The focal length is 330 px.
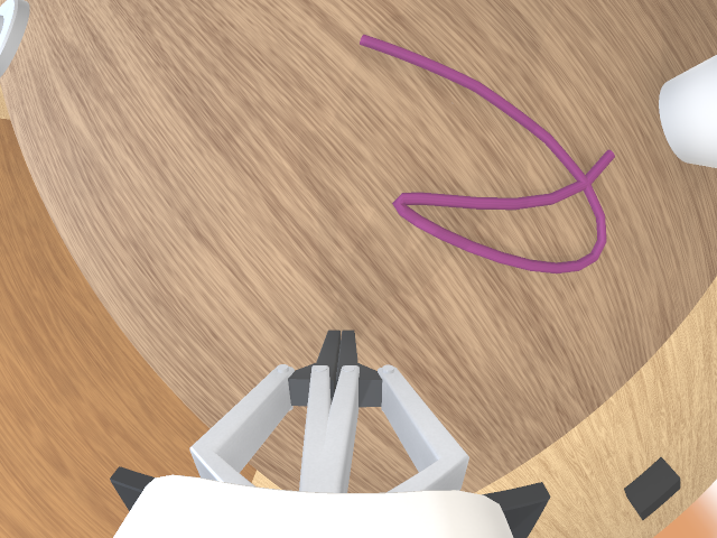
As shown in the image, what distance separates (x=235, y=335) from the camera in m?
0.17

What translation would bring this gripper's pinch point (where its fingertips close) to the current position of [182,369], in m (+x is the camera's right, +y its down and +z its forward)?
(-0.104, 0.026, 0.015)

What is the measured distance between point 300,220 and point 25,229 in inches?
21.90

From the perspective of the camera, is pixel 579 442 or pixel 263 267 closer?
pixel 263 267

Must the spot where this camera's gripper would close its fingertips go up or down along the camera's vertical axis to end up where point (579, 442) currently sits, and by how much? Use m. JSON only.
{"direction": "down", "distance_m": 0.864}

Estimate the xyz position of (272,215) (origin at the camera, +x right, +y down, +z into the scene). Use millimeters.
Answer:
(-43, -27, 159)

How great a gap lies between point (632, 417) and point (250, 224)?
2.08 meters

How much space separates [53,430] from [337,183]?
436 millimetres

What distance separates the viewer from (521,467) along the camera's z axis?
1310 millimetres

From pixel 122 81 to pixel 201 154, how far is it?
0.09 meters

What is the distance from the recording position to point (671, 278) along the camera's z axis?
0.506 feet

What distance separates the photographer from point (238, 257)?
0.539ft

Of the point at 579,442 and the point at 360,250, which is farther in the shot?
the point at 579,442

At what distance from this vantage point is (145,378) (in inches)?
16.80

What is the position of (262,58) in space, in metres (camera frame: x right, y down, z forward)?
(-0.050, -0.109, 0.141)

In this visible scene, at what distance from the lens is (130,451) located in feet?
1.05

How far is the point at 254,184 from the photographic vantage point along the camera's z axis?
0.16 m

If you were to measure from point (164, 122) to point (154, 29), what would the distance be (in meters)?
0.07

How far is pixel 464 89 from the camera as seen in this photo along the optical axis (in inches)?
5.53

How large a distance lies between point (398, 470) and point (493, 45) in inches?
10.33

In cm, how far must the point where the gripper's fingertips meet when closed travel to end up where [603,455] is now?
208.4

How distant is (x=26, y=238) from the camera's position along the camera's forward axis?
0.34m

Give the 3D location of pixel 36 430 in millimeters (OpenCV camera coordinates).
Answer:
(-376, 189, 215)

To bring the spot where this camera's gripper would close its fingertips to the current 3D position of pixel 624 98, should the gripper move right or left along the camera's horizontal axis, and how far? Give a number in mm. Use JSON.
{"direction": "right", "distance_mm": 169}
